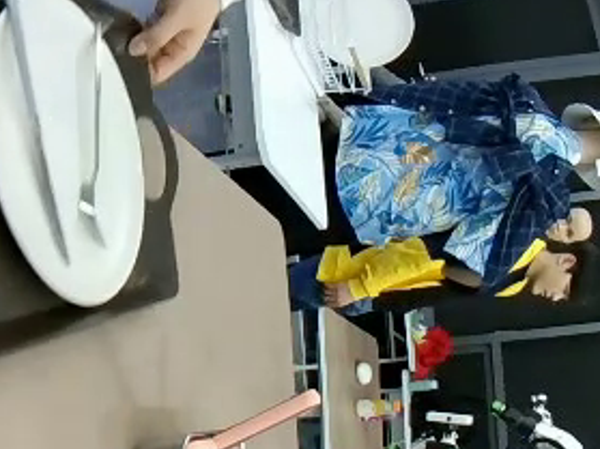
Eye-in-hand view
**Question:** Between pixel (x=461, y=228) and pixel (x=353, y=84), how far is it?
A. 11 centimeters
B. 24 centimeters
C. 48 centimeters
D. 99 centimeters
**Answer:** C. 48 centimeters

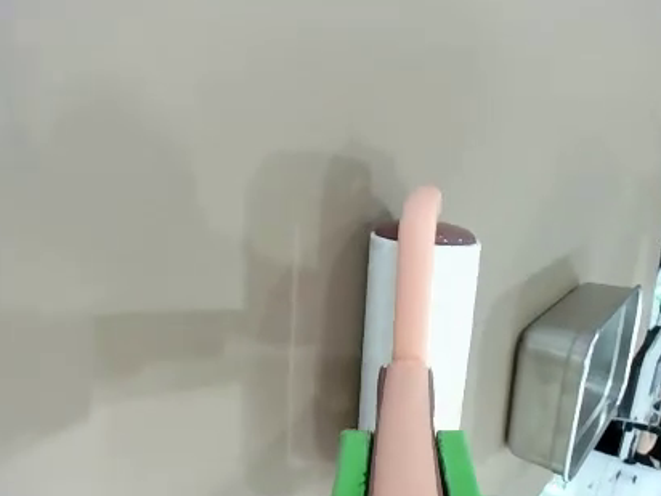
**Question:** Between the table seen at (x=97, y=156) and the roller seen at (x=419, y=310), how far is it?
A. 6 centimeters
B. 19 centimeters
C. 10 centimeters
D. 35 centimeters
**Answer:** C. 10 centimeters

